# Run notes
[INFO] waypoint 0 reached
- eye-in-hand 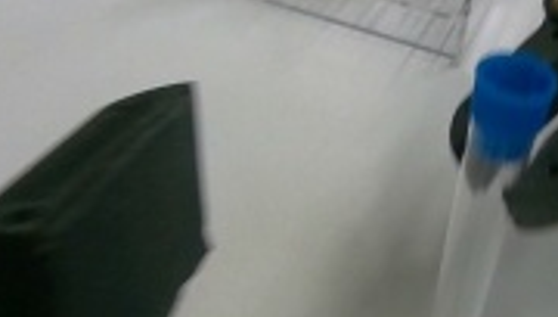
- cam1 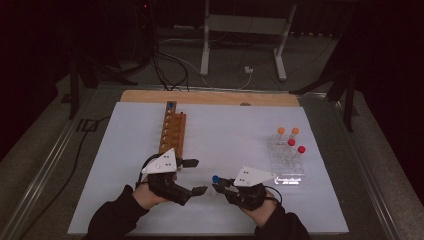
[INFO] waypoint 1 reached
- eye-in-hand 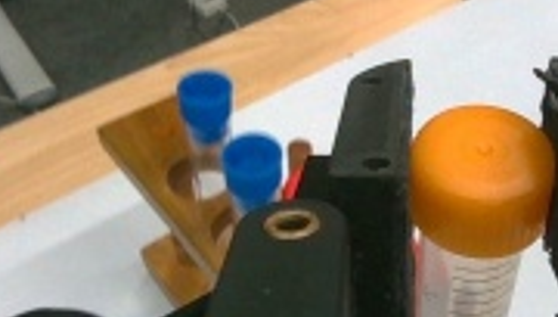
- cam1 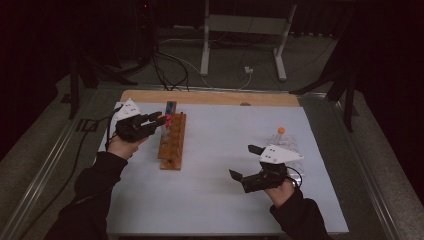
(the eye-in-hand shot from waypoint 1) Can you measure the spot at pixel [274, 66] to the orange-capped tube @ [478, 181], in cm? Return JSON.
{"value_cm": 37.7}

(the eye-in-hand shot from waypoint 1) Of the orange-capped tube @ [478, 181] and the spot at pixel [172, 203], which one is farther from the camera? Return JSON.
{"value": "spot at pixel [172, 203]"}

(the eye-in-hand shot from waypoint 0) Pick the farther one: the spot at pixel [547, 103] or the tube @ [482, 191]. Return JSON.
{"value": "tube @ [482, 191]"}

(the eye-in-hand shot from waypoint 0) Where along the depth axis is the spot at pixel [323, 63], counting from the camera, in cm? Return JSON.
{"value_cm": 37.2}

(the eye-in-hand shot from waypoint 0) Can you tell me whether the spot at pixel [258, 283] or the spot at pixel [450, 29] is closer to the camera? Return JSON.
{"value": "spot at pixel [258, 283]"}

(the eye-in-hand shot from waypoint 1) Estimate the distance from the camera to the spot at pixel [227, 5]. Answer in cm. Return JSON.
{"value_cm": 162.5}

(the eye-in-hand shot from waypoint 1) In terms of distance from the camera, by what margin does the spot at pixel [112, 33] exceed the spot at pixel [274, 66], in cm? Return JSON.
{"value_cm": 112.9}

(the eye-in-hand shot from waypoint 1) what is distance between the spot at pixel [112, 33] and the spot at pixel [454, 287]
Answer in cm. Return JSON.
{"value_cm": 156.6}

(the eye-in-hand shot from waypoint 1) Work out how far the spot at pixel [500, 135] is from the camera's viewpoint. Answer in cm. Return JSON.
{"value_cm": 8.4}

